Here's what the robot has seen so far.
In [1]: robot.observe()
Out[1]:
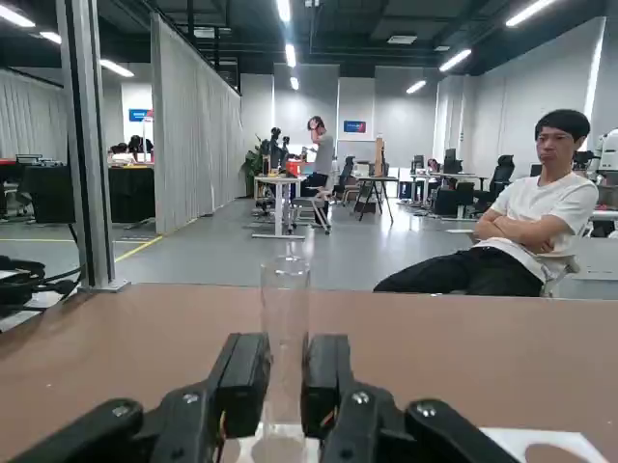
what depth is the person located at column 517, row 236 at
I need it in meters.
1.53 m
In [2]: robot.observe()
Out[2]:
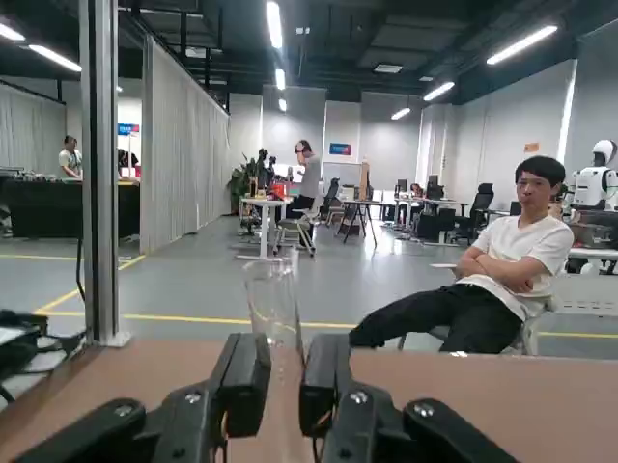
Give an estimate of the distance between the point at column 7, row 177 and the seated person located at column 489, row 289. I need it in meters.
5.76 m
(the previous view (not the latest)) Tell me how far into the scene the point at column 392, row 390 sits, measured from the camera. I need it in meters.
0.37 m
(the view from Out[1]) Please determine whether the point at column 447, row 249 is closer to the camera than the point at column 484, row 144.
yes
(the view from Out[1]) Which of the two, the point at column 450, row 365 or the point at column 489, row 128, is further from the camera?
the point at column 489, row 128
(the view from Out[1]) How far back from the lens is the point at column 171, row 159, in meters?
4.64 m
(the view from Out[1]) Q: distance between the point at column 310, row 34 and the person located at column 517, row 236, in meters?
5.98 m
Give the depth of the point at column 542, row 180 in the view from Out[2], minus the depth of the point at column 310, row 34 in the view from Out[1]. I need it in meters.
-4.76 m
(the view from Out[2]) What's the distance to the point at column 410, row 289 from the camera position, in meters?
3.81 m
